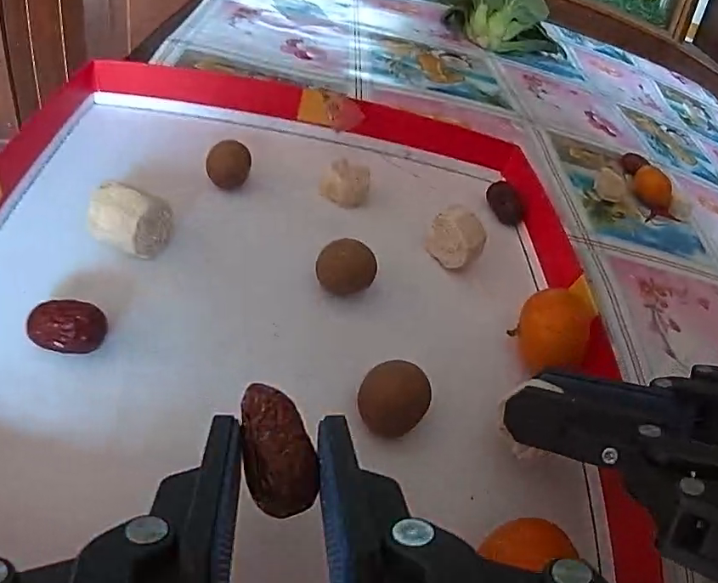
direct distance the point at (254, 116)–the point at (8, 107) (inches) = 54.1
far object the point at (8, 107) vs the point at (710, 343) = point at (8, 107)
nearest to cam (the point at (579, 284)|the point at (254, 116)) = point at (579, 284)
depth at the point at (647, 520) (inches) = 5.7
Euclidean the point at (669, 234)–the point at (710, 343) (inches) = 4.2
sensor-to-point at (669, 234) distance (inches) = 13.3
viewer distance to the point at (689, 162) (inches) = 18.1
